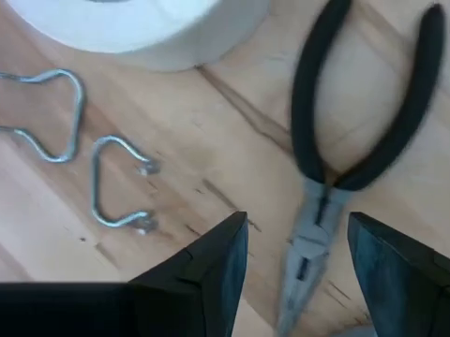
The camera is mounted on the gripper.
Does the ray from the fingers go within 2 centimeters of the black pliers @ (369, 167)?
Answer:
No
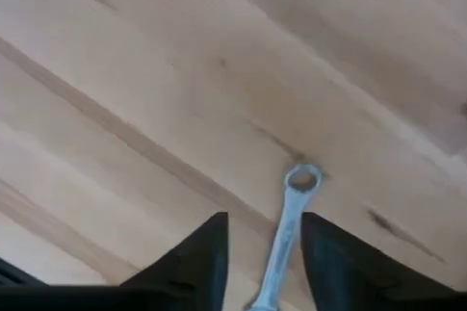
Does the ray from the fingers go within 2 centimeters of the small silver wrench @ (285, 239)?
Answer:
No
